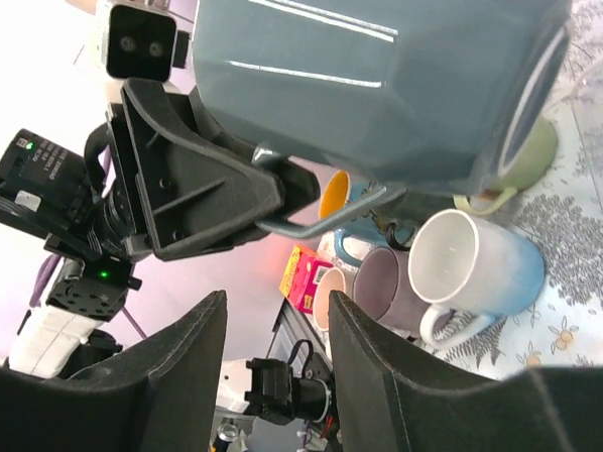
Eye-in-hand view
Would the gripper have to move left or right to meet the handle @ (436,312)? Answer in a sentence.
The side of the gripper that the handle @ (436,312) is on is the right.

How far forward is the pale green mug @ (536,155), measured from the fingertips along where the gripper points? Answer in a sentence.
Projected onto the approach axis, the distance from the fingertips to the pale green mug @ (536,155) comes to 22.3 cm.

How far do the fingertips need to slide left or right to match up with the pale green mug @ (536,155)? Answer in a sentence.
Centering the tool tip on the pale green mug @ (536,155) calls for a sideways translation of 24.2 cm right.

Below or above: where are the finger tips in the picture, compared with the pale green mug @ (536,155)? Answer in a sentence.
In the picture, the finger tips are below the pale green mug @ (536,155).

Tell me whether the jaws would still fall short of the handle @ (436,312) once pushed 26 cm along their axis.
No

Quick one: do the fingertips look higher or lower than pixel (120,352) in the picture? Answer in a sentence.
In the picture, the fingertips appear higher than pixel (120,352).

